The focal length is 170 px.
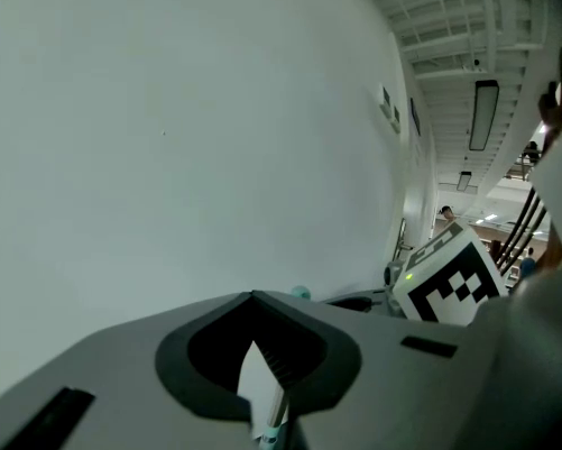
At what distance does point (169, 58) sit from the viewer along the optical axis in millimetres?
93

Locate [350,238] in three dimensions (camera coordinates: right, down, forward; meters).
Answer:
(0.160, 0.032, 0.385)

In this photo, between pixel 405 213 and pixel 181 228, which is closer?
pixel 181 228

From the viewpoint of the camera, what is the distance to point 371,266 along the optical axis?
55.2 cm

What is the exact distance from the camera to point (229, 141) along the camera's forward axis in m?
0.16

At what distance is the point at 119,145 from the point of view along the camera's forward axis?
0.298 ft

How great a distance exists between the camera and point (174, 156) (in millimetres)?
125

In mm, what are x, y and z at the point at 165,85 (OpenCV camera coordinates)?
(-101, -126, 101)

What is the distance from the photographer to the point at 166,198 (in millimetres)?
129

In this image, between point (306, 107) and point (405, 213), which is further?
point (405, 213)

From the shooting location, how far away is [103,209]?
0.306 feet

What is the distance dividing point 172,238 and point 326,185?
24.4 cm

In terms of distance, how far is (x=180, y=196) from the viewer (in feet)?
0.45

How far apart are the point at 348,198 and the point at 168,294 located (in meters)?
0.34

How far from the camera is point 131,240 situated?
115 millimetres

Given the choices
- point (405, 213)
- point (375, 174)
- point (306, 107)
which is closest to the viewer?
point (306, 107)

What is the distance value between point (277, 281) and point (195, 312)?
185mm

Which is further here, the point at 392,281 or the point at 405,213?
the point at 405,213

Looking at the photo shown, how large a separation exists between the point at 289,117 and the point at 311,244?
0.20 meters

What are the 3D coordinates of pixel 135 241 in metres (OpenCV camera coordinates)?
(-0.127, 0.018, 0.117)

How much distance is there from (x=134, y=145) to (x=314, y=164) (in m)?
0.23

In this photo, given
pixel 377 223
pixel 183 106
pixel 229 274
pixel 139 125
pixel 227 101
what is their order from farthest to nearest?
pixel 377 223 → pixel 229 274 → pixel 227 101 → pixel 183 106 → pixel 139 125

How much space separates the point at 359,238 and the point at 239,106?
1.301ft
